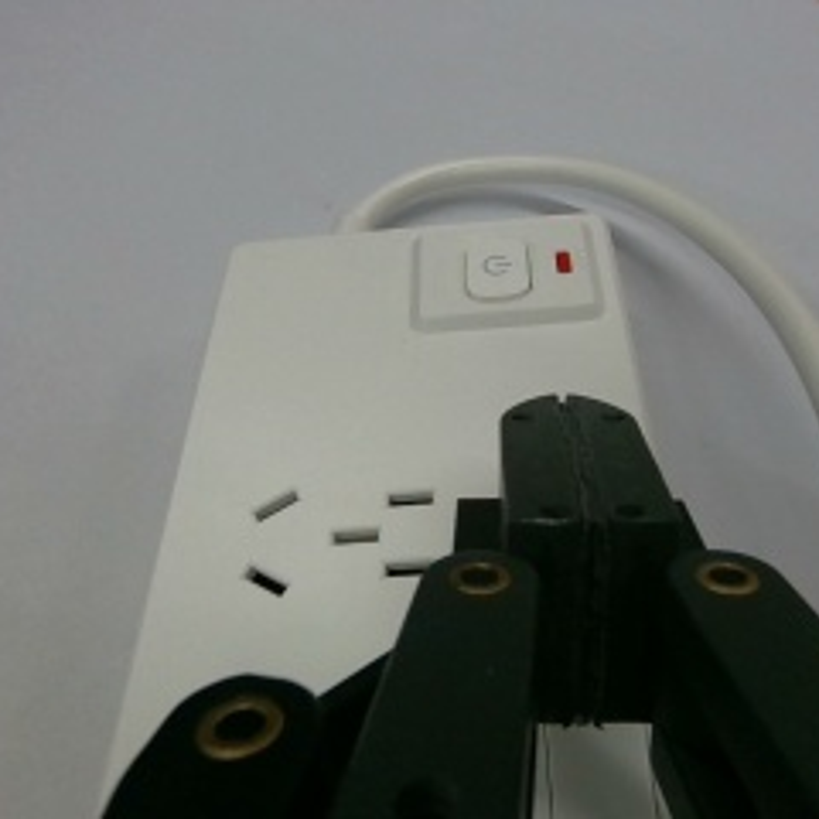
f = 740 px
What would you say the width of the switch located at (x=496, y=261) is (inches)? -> 0.5in
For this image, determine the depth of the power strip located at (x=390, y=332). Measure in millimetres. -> 148mm
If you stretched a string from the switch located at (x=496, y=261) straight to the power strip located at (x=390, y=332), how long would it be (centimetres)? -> 2.7cm
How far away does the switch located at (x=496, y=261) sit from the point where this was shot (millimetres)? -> 155mm
